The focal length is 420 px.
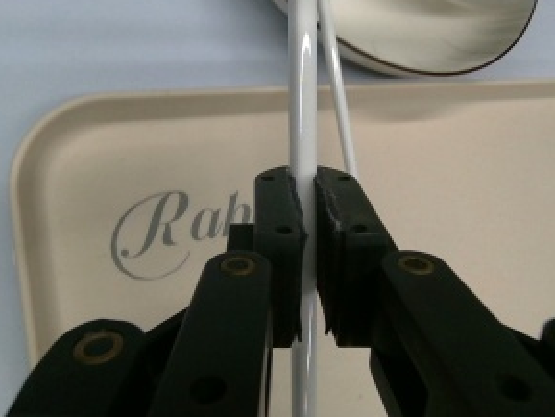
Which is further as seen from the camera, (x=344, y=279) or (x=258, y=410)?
(x=344, y=279)

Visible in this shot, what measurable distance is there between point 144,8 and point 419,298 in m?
0.163

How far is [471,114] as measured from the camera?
0.223 meters

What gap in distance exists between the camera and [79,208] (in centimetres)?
14.6

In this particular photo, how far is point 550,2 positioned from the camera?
0.268m

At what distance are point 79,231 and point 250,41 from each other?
11.0cm

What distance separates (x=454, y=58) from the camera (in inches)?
7.93

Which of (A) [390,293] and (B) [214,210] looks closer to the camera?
(A) [390,293]

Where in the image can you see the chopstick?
(302, 118)

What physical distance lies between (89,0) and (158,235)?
0.320ft

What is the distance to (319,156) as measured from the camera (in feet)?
0.609

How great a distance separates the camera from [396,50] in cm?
20.3

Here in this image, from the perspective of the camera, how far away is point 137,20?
170mm

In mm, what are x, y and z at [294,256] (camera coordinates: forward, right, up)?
(79, 3, -9)

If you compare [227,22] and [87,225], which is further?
[227,22]

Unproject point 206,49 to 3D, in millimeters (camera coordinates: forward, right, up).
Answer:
(180, -31, 69)

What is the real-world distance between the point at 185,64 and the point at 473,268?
0.169m

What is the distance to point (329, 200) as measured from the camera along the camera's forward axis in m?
0.092
